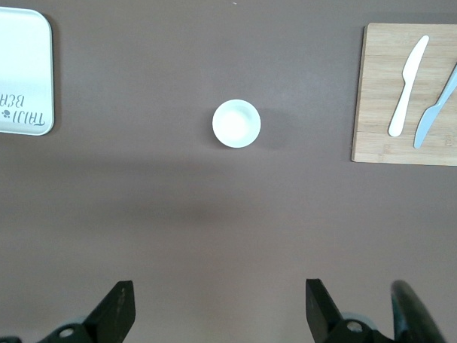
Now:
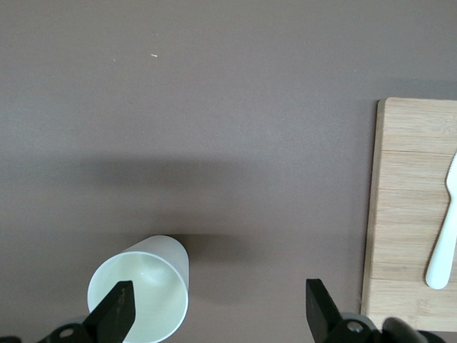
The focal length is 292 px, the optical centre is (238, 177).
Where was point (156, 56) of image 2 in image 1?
[236, 3]
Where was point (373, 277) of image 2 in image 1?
[358, 131]
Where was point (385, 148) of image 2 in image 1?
[367, 54]
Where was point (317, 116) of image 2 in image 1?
[328, 37]
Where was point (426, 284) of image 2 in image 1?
[389, 135]
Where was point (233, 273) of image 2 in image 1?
[278, 130]
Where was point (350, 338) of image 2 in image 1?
on the gripper
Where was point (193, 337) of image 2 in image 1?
[255, 167]
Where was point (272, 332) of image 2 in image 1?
[300, 165]
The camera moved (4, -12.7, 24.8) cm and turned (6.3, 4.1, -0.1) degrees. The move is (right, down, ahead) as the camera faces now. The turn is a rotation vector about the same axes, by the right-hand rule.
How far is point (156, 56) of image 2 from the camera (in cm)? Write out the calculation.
Match in image 1: (236, 3)
Lens distortion: small
Without the rotation = (236, 3) rotated by (-6.3, -4.1, 0.1) degrees = (216, 44)
Parallax in x = 216 − 156 = 60 px
Pixels from centre = 216 − 238 = -22 px
Depth = (focal length × move right − pixels from centre × move ahead) ÷ parallax = (292 × 4 − (-22) × 24.8) ÷ 60 = (1168 − (-545.6)) ÷ 60 = 1713.6 ÷ 60 = 28.6 cm
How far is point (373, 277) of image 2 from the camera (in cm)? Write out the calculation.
Match in image 1: (358, 131)
Lens distortion: small
Without the rotation = (358, 131) rotated by (-6.3, -4.1, 0.1) degrees = (333, 164)
Parallax in y = 164 − 277 = -113 px
Pixels from centre = 164 − 177 = -13 px
Depth = (focal length × move down − pixels from centre × move ahead) ÷ parallax = (292 × (-12.7) − (-13) × 24.8) ÷ (-113) = (-3708.4 − (-322.4)) ÷ (-113) = -3386 ÷ (-113) = 30.0 cm
